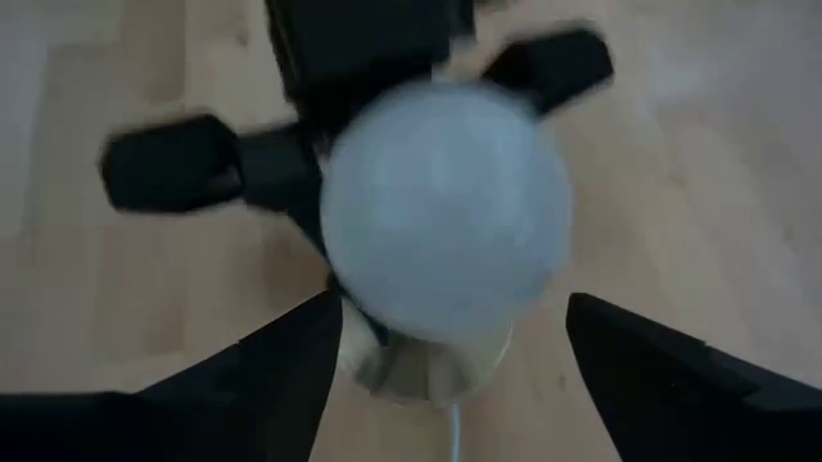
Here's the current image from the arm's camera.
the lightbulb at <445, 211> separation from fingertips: 0.032 metres
